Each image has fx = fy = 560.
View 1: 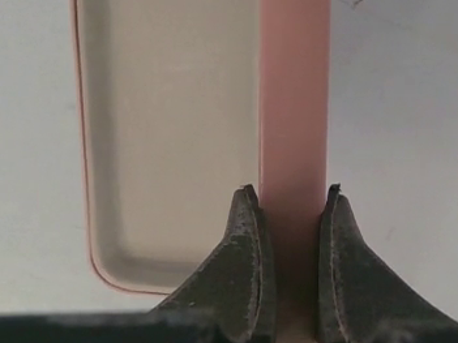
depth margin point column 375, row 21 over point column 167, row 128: 8.6 centimetres.
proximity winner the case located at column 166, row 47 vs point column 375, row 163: The case located at column 166, row 47.
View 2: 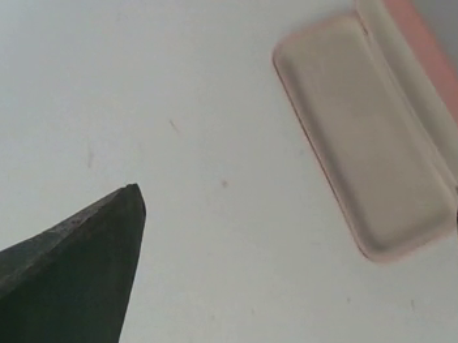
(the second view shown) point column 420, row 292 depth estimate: 33.4 centimetres.
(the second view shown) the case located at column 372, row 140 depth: 36.4 centimetres.
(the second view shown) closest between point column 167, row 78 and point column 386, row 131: Point column 386, row 131.
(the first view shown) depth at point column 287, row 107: 11.2 centimetres.
